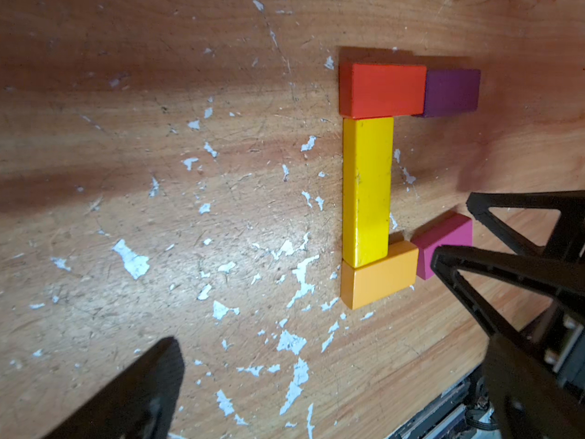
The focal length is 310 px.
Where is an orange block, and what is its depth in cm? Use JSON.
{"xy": [380, 90], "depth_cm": 18.2}
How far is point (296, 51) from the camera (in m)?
0.164
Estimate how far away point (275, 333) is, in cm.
19.6
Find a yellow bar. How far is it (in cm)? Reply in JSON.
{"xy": [368, 140], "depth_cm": 18.7}
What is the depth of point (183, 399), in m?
0.171
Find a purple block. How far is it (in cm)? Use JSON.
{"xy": [451, 86], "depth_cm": 21.5}
